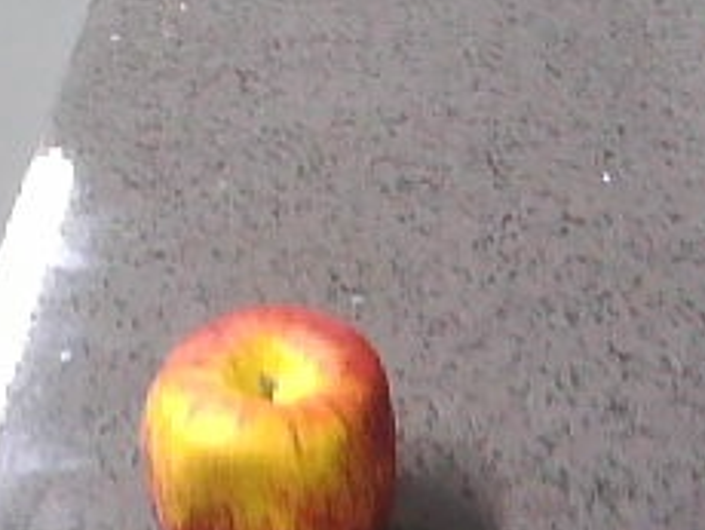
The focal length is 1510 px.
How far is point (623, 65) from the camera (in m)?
0.609
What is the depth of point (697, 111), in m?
0.583
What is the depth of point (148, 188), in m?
0.562
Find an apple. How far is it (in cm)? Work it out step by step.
Pixel: (271, 427)
Endpoints: (145, 459), (393, 459)
Span in pixels = 393 − 145 = 248 px
Physical span ≈ 6.4 cm
Depth = focal length × physical span / span in pixels = 1510 × 6.4 / 248 = 39.0 cm
